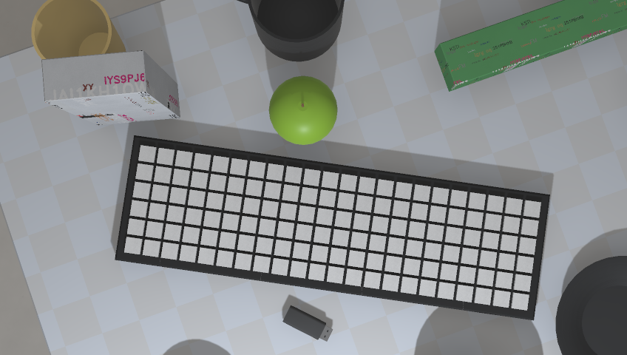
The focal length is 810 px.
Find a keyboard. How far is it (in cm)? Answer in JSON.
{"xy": [333, 227], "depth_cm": 83.4}
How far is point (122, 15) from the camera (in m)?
0.860
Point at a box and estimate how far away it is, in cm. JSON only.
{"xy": [111, 87], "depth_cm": 68.2}
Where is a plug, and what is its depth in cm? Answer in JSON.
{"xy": [307, 324], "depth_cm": 83.4}
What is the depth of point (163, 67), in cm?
85.7
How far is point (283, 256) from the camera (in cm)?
83.0
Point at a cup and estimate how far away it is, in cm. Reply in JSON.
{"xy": [74, 29], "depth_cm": 82.5}
